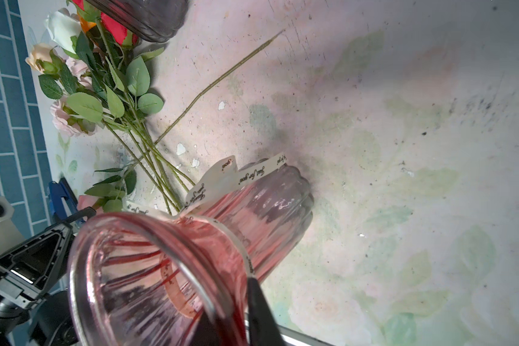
1. If this photo were cut into a left photo and a right photo, which one, left or right, would the leaf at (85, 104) mostly be missing from?
Right
2. Viewing the camera frame correctly, on which side of the gripper is the leaf, right or left?
Left
3. If you push the pink bloom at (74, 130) sideways from its left side, as seen from the camera, does it move toward the gripper or away from the gripper?
Toward the gripper
4. Assuming x increases rightward, does the pink bloom have a larger x-coordinate than the image's centre pixel?
No
